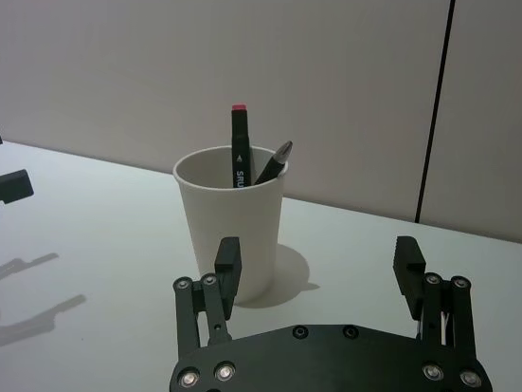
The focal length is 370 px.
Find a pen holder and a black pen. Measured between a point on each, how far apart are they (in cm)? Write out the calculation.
Pen holder: at (220, 210), depth ≈ 26.1 cm
Black pen: at (277, 162), depth ≈ 26.9 cm
Difference in the image plane ≈ 5.2 cm
Depth difference = 26.9 − 26.1 = 0.8 cm
Distance = √(difference in the image plane² + depth difference²) = √(5.2² + 0.8²) = 5.3 cm
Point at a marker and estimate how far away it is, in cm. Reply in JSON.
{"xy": [241, 145], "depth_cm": 31.4}
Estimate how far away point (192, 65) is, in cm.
46.4
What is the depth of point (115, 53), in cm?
50.0
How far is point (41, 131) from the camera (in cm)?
61.4
